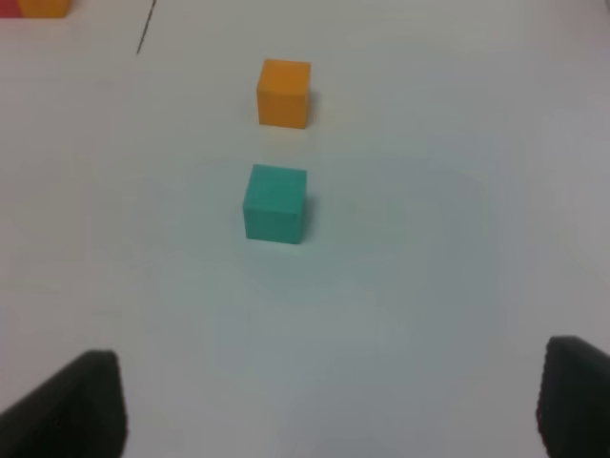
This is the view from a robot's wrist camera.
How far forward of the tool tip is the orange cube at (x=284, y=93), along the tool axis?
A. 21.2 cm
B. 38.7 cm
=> B.
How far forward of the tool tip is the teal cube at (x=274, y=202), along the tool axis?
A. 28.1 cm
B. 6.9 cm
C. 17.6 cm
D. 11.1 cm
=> A.
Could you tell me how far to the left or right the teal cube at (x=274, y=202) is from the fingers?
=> left: 1.6 cm
